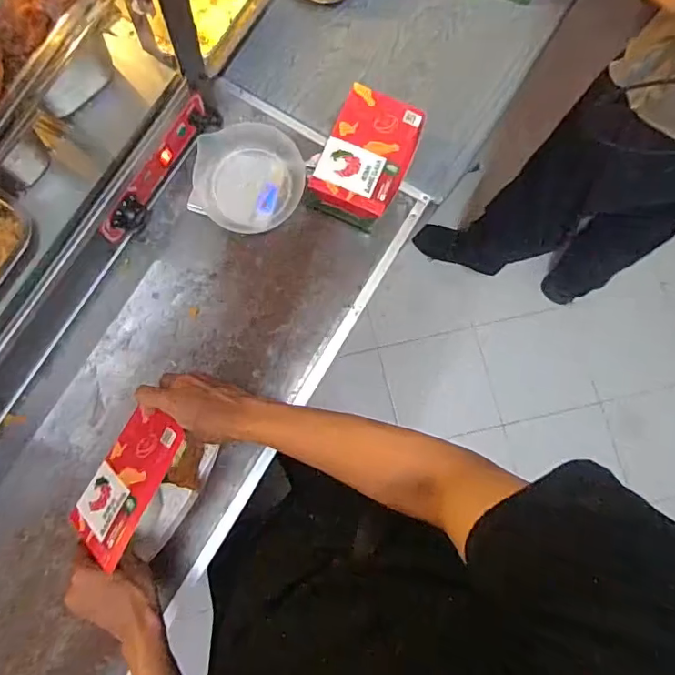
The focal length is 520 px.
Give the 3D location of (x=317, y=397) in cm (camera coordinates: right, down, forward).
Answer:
(-6.4, 17.6, 153.7)

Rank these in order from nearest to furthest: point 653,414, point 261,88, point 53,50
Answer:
1. point 53,50
2. point 261,88
3. point 653,414

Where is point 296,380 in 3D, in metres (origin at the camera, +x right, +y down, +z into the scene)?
(-0.062, 0.060, 0.735)

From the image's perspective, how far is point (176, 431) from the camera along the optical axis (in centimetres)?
59.3

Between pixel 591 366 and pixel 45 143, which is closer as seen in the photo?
pixel 45 143

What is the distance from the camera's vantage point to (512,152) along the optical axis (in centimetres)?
148.0

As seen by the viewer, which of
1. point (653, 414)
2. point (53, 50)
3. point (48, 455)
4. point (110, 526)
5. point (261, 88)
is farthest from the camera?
point (653, 414)

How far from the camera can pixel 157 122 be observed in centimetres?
63.0

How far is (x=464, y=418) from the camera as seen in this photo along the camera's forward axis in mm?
1523

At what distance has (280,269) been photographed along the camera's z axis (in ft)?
2.474

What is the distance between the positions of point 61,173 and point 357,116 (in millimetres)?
414

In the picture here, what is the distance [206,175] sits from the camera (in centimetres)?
72.0

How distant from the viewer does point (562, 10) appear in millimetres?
848

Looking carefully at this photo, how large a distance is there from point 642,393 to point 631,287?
305 mm

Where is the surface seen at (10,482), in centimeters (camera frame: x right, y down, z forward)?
(-46.1, 20.3, 69.0)

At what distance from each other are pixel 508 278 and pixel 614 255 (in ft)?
1.073

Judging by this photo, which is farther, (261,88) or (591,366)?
(591,366)

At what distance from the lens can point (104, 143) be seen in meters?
0.681

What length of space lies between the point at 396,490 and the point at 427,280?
1206 mm

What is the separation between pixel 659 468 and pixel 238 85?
151.1 cm

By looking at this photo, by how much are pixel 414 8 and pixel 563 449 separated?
127.7cm

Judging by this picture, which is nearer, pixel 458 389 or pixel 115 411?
pixel 115 411

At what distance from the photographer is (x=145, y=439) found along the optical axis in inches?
24.15
